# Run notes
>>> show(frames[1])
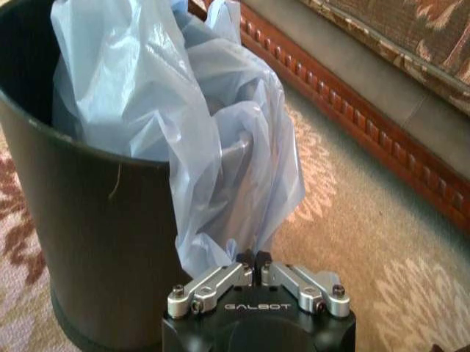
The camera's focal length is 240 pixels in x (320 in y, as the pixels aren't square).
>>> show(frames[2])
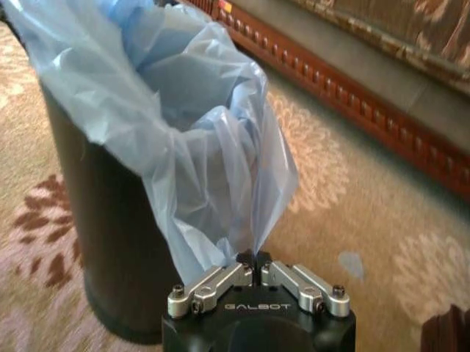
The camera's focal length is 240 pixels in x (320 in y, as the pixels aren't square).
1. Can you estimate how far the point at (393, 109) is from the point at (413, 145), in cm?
9.2
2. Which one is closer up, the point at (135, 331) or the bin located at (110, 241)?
bin located at (110, 241)
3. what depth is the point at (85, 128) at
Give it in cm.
16.6
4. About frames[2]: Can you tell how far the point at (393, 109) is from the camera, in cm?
67.1
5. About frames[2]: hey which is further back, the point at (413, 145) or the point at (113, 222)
point at (413, 145)
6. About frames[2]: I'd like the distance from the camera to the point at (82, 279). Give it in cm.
36.2
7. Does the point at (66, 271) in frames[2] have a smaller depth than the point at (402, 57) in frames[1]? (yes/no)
yes
